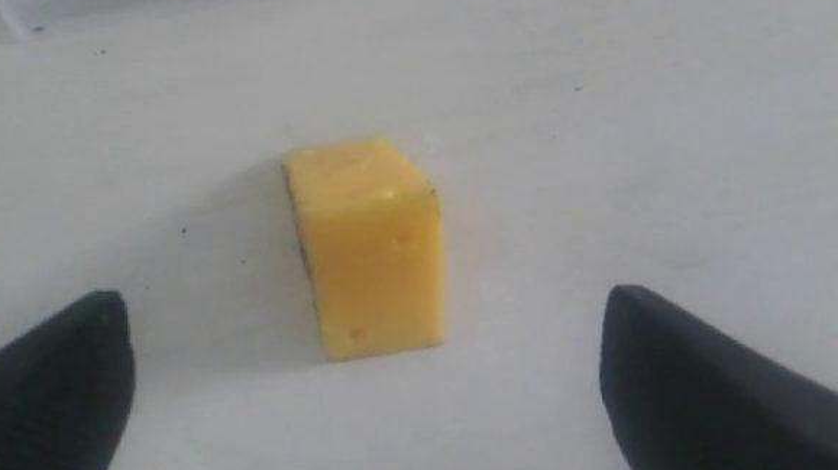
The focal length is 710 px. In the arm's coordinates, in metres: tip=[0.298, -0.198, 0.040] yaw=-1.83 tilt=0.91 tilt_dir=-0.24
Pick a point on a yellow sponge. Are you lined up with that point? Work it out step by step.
Yellow sponge: pixel (364, 243)
Going straight down, the gripper lands at: (383, 444)
Gap right in the image: about -0.004 m
Gap up in the image: about 0.034 m
Image right, in the arm's axes = (cos(yaw), sin(yaw)) = (cos(-1.83), sin(-1.83)) = (-0.256, -0.967)
Image up, in the arm's axes = (-sin(yaw), cos(yaw)) = (0.967, -0.256)
Move = gap right * image right + gap up * image up = -0.004 * (-0.256, -0.967) + 0.034 * (0.967, -0.256) = (0.034, -0.005) m
New position = tip + move = (0.298, -0.198) + (0.034, -0.005) = (0.332, -0.203) m
Length of the move = sqrt(0.034^2 + (-0.005)^2) = 0.034 m
Lined up (within 0.02 m)? 0.034 >= 0.02, so no
